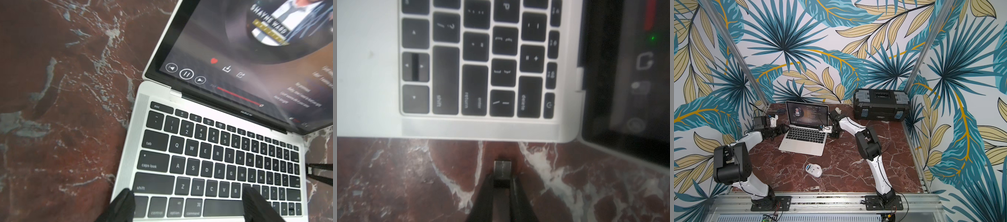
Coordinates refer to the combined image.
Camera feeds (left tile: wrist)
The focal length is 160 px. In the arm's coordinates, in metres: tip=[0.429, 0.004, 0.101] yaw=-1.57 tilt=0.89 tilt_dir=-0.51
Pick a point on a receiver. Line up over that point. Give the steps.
Receiver: at (310, 171)
Going straight down, the gripper lands at: (149, 177)
Gap right in the image ~ 0.301 m
Gap up in the image ~ -0.010 m (as if seen from straight overhead; perspective puts the point's pixel above the landing spot)
Image right, in the arm's axes = (cos(yaw), sin(yaw)) = (cos(-1.57), sin(-1.57)) = (0.001, -1.000)
Image up, in the arm's axes = (-sin(yaw), cos(yaw)) = (1.000, 0.001)
Move = gap right * image right + gap up * image up = 0.301 * (0.001, -1.000) + (-0.010) * (1.000, 0.001) = (-0.010, -0.301) m
Goal = tip + move = (0.429, 0.004) + (-0.010, -0.301) = (0.419, -0.297) m
Distance to move = sqrt((-0.010)**2 + (-0.301)**2) = 0.301 m
Already lined up (within 0.02 m)? 0.301 >= 0.02, so no
